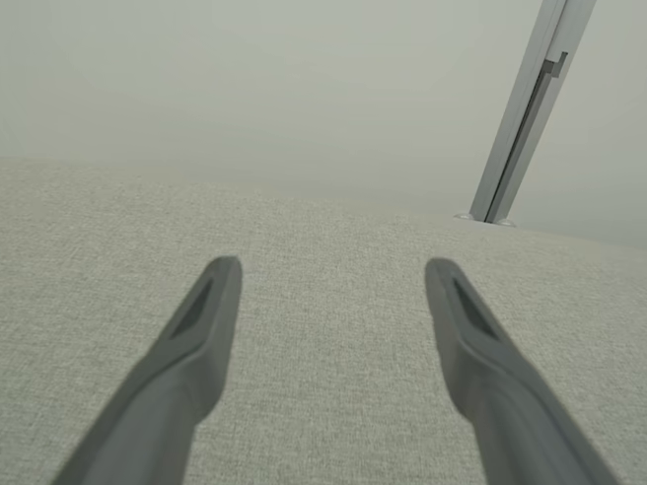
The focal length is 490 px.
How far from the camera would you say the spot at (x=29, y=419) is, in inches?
8.3in
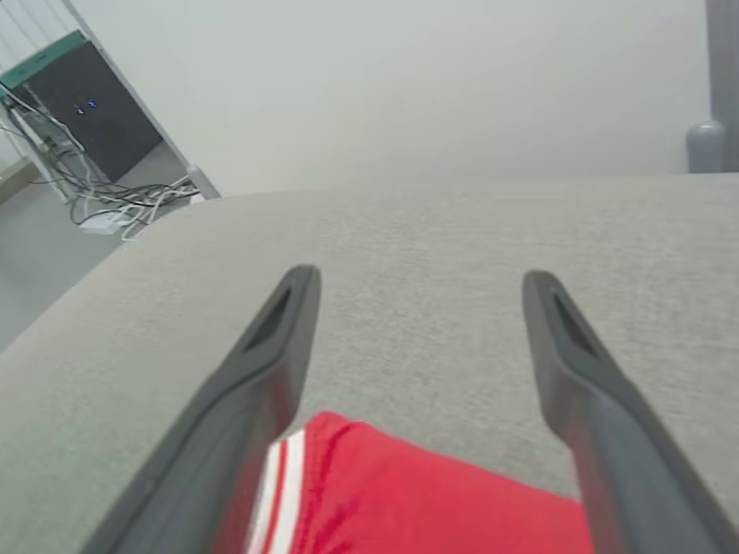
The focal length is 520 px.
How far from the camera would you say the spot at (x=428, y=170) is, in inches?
31.4in
